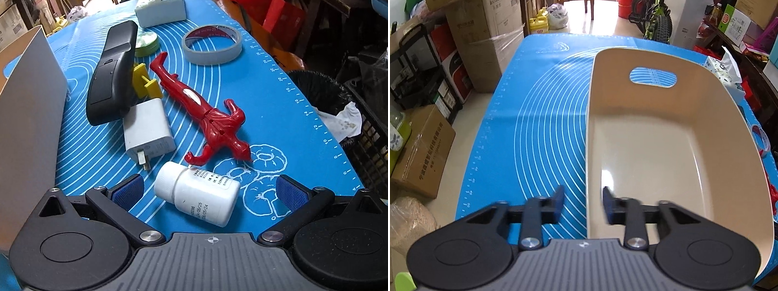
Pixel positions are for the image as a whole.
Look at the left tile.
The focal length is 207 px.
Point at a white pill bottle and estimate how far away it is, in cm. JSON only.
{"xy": [197, 193], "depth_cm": 13.8}
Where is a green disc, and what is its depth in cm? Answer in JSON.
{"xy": [146, 42], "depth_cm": 28.8}
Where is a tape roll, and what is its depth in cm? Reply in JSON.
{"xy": [212, 44], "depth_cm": 30.0}
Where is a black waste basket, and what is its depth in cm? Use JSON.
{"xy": [351, 116], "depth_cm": 42.9}
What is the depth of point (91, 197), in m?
0.076
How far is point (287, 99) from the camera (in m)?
0.230
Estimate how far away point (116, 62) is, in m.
0.198
